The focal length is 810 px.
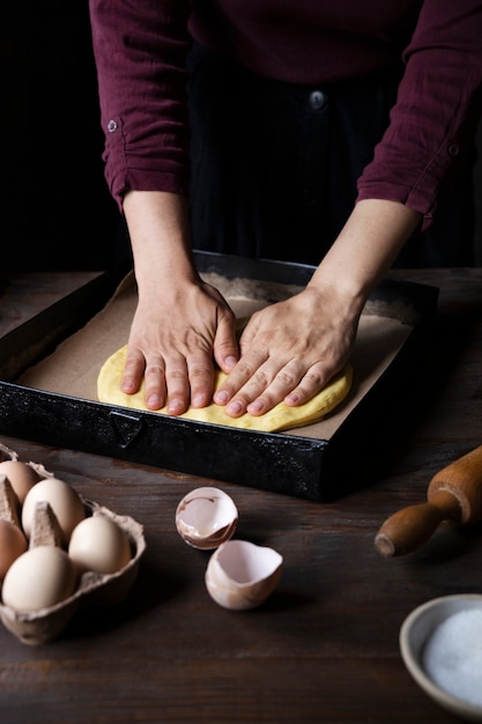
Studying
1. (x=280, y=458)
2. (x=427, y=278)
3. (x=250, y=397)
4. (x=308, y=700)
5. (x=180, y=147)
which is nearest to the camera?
(x=308, y=700)

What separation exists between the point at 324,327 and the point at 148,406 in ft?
1.00

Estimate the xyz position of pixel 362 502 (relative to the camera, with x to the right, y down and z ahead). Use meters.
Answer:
(0.16, 0.18, 1.05)

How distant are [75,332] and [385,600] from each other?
32.7 inches

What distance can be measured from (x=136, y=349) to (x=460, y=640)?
70 centimetres

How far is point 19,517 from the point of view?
0.92m

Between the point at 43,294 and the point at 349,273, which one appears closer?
the point at 349,273

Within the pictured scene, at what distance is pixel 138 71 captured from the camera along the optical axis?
55.9 inches

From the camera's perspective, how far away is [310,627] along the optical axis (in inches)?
33.6

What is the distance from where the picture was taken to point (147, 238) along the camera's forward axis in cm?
140

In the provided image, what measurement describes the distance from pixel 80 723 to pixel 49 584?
0.13 m

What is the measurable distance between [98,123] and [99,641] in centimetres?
190

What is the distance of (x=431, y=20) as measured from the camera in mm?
1346

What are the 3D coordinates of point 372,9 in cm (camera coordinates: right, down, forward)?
(24, -63, 145)

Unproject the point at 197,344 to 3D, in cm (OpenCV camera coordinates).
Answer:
(-7, -3, 131)

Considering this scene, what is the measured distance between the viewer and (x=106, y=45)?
1.43 metres

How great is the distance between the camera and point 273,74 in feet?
5.34

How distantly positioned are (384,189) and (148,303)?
0.44 m

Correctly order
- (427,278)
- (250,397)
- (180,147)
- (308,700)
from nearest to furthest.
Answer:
1. (308,700)
2. (250,397)
3. (180,147)
4. (427,278)

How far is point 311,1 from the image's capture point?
144cm

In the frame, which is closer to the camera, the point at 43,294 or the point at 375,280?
the point at 375,280

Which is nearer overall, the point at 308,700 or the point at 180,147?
the point at 308,700

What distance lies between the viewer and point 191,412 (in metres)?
1.22
